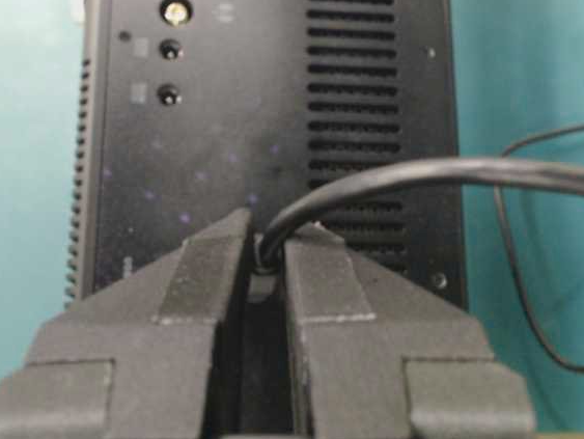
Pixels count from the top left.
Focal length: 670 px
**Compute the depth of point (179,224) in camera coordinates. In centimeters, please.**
19.4 cm

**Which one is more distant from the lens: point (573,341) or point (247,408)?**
point (573,341)

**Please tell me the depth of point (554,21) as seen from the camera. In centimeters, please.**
40.0 cm

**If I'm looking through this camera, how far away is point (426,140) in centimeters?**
21.0 cm

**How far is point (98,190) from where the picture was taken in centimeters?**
19.0 cm

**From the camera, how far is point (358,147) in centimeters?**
20.8 cm

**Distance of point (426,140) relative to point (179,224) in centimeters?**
8.0 cm

